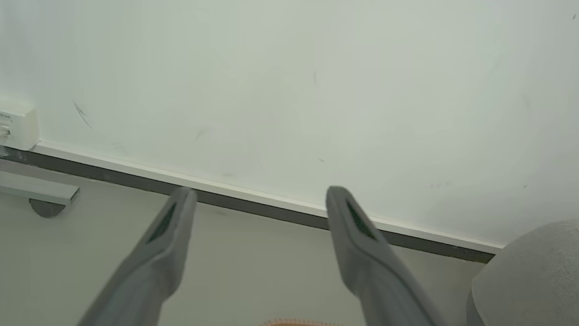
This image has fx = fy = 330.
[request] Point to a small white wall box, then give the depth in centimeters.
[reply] (12, 125), 63.3 centimetres
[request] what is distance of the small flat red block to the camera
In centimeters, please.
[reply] This image doesn't seem to have a small flat red block in it.
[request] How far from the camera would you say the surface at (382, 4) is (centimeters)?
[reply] 59.4 centimetres.
